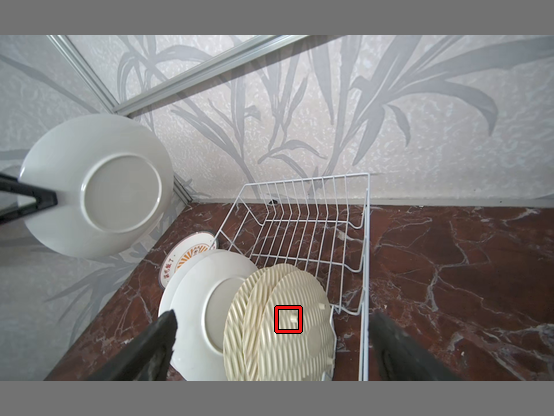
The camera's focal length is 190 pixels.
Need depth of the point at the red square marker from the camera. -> It's about 25.5 centimetres away.
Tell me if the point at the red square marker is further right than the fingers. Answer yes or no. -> Yes.
